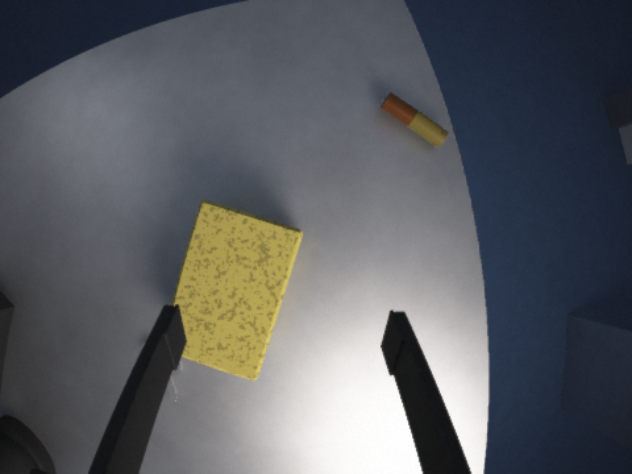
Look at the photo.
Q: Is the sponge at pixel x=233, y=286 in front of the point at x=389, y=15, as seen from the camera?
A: Yes.
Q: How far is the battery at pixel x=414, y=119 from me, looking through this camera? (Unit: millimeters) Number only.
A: 202
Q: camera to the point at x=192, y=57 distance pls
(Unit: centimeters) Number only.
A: 20.1
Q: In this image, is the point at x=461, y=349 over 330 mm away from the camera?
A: No.
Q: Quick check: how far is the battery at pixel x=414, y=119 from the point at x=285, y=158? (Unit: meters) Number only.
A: 0.093
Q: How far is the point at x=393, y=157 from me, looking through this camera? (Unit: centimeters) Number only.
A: 21.4
